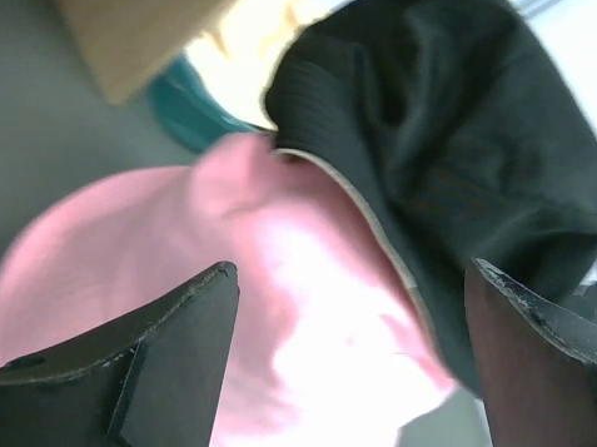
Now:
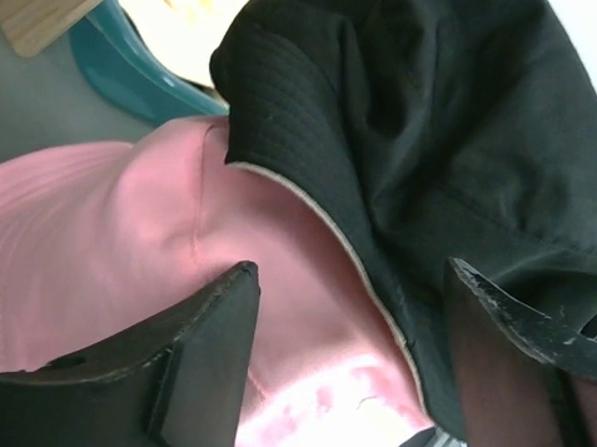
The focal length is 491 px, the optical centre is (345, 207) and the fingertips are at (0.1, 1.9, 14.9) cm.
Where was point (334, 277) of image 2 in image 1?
[356, 237]
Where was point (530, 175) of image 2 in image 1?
[510, 149]
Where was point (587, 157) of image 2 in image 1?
[558, 131]
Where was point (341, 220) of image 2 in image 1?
[358, 191]
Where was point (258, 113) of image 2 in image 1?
[294, 115]
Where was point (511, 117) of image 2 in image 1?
[493, 105]
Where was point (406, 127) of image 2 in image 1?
[407, 117]
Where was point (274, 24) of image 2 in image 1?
[307, 54]
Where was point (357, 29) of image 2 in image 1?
[370, 51]
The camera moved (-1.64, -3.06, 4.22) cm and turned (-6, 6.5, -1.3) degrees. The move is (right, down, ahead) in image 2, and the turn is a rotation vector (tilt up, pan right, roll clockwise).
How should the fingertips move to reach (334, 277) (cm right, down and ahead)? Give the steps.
In image 1: (356, 237)
Lens distortion: small
Without the rotation = (356, 237) rotated by (6, -6.5, 1.3) degrees = (300, 185)
Disparity in y = 185 − 277 = -92 px
Pixels from centre = 185 − 207 = -22 px
Depth = (focal length × move down − pixels from centre × move ahead) / disparity = (491 × (-3.06) − (-22) × 4.22) / (-92) = (-1502.46 − (-92.84)) / (-92) = -1409.62 / (-92) = 15.3 cm
Right of the camera = (x − centre x) × depth / focal length = (334 − 345) × 15.3 / 491 = -0.3 cm
Down from the camera = (y − centre y) × depth / focal length = (277 − 207) × 15.3 / 491 = 2.2 cm
From the fingertips = (right, down, depth) − fingertips = (-0.3, 2.2, 15.3) − (0.1, 1.9, 14.9) = (-0.4, 0.3, 0.4) cm
Between the fingers? yes
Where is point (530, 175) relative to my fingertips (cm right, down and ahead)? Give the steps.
In image 1: (510, 149)
Lens distortion: small
Without the rotation = (510, 149) rotated by (6, -6.5, 1.3) degrees = (454, 102)
Disparity in x = 454 − 530 = -76 px
Pixels from centre = 454 − 345 = 109 px
Depth = (focal length × move right − pixels from centre × move ahead) / disparity = (491 × (-1.64) − 109 × 4.22) / (-76) = (-805.24 − 459.98) / (-76) = -1265.22 / (-76) = 16.6 cm
Right of the camera = (x − centre x) × depth / focal length = (530 − 345) × 16.6 / 491 = 6.3 cm
Down from the camera = (y − centre y) × depth / focal length = (175 − 207) × 16.6 / 491 = -1.1 cm
From the fingertips = (right, down, depth) − fingertips = (6.3, -1.1, 16.6) − (0.1, 1.9, 14.9) = (6.2, -3.0, 1.7) cm
Between the fingers? no
